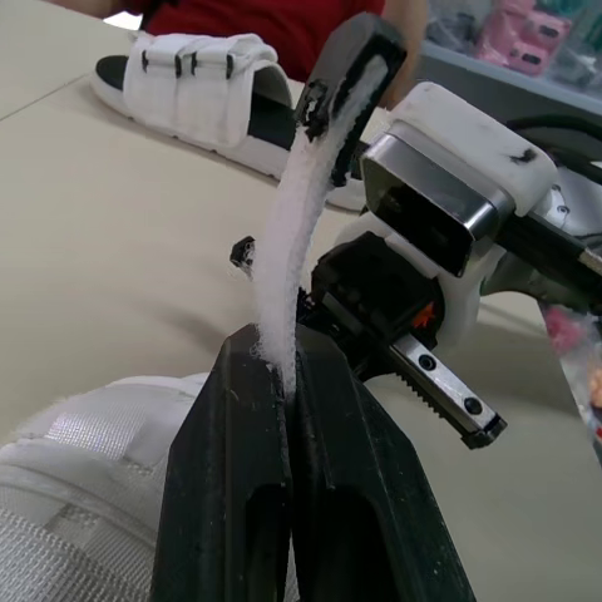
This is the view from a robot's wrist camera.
1. What's the real length of the white woven strap seen at (188, 88), longest dimension? No need to be exact.
Approx. 132 mm.
2. I'd like the distance from the camera to the white woven strap seen at (188, 88). No need to be exact.
Approx. 357 mm.
3. How wide does the hand have to open to take the white woven strap seen at (188, 88)? No need to be exact.
Approx. 78 mm.
